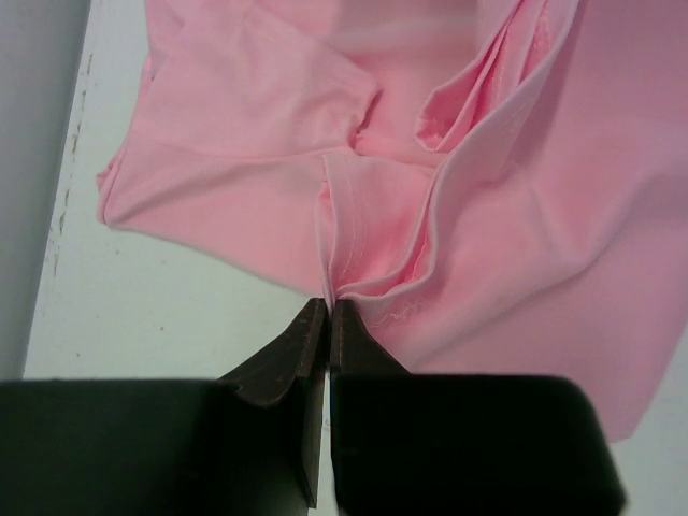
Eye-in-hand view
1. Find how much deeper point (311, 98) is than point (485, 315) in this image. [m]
About 0.086 m further away.
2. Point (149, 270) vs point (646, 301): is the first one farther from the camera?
Yes.
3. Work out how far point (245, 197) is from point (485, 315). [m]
I'd say 0.189 m.
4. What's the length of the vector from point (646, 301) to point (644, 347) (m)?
They're about 0.018 m apart.
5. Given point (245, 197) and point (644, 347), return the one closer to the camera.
Point (644, 347) is the nearer one.
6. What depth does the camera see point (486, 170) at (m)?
The camera is 0.183 m from point (486, 170).
